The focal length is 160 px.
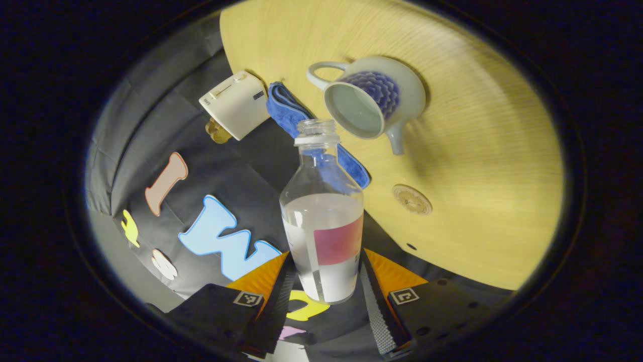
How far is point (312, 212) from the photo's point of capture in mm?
92

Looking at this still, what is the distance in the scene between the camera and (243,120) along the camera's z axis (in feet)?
1.126

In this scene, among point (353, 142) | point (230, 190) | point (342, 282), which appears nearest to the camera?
point (342, 282)

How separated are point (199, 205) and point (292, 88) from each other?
1.759 feet

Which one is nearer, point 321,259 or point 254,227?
point 321,259

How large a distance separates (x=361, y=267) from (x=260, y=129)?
0.558 metres

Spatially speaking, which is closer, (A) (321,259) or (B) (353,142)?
(A) (321,259)

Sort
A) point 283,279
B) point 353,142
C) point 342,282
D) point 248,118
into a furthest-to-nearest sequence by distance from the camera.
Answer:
point 248,118 > point 353,142 > point 342,282 > point 283,279

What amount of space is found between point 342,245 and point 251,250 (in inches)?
23.38

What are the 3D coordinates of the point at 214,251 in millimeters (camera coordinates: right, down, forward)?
(-451, 315, 513)

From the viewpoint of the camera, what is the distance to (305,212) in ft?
0.303

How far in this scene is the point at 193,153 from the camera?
1.279 feet

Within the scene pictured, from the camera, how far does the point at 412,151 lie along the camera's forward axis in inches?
6.85

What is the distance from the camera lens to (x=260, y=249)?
56.0cm

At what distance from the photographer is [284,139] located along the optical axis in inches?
22.00

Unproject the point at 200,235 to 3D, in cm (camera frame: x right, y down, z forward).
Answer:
(-50.4, 23.5, 49.8)

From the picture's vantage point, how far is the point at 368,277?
90 mm

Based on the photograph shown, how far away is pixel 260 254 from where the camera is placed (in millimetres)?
560

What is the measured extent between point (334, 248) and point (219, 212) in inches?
22.96

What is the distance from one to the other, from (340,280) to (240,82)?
1.511ft

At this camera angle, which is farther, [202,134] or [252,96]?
[202,134]

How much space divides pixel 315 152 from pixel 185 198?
598 millimetres

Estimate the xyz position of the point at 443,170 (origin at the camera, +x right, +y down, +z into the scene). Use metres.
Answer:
(0.145, -0.020, 0.151)
